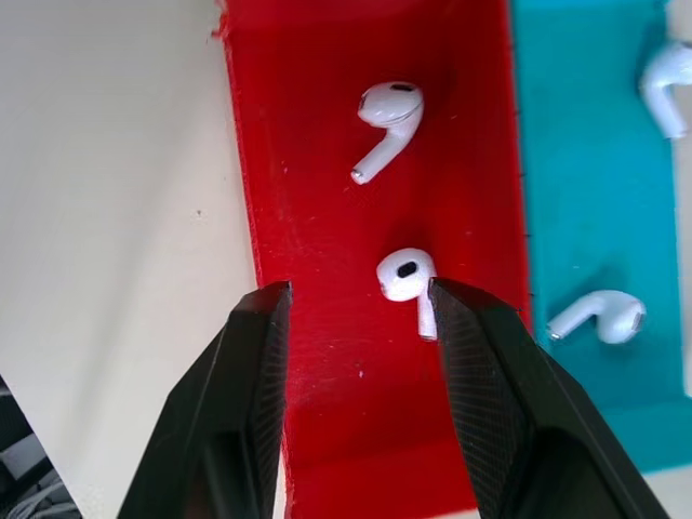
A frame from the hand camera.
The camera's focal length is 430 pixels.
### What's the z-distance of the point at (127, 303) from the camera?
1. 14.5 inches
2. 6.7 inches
2. 6.7 inches

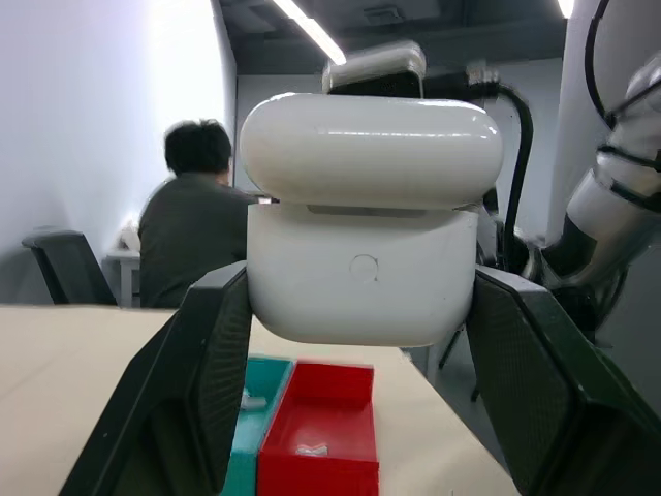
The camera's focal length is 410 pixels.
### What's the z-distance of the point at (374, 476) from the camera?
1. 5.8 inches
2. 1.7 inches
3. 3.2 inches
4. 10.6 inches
4. 10.6 inches

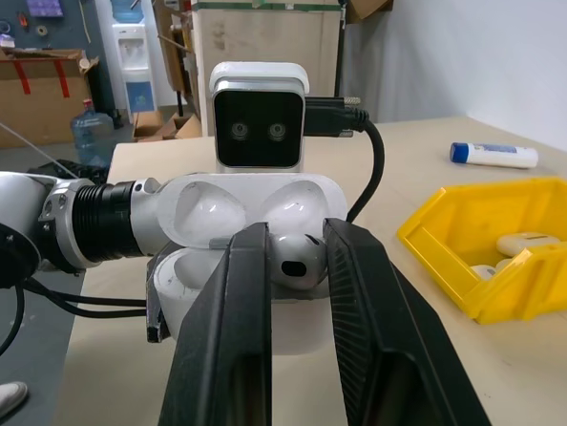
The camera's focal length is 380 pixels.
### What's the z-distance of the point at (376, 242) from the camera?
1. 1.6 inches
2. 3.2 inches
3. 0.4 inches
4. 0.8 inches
2. 3.2 inches

